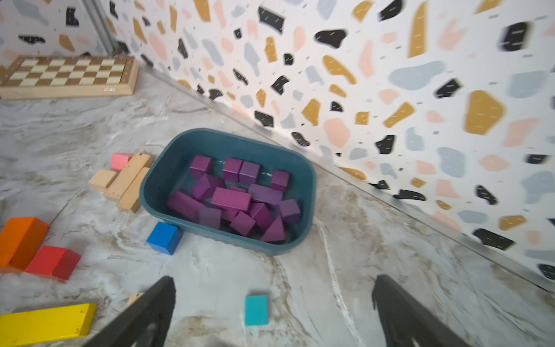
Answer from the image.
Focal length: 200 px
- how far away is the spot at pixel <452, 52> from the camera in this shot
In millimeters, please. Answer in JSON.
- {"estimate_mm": 259}
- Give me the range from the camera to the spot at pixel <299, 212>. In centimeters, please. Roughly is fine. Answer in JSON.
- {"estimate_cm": 32}
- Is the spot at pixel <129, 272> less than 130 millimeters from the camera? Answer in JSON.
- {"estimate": false}
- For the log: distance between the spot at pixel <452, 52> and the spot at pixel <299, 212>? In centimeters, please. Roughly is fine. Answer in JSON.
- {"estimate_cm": 28}
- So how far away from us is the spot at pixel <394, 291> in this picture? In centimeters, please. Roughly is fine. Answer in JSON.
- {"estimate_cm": 8}
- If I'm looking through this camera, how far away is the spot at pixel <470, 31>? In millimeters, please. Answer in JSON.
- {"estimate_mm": 239}
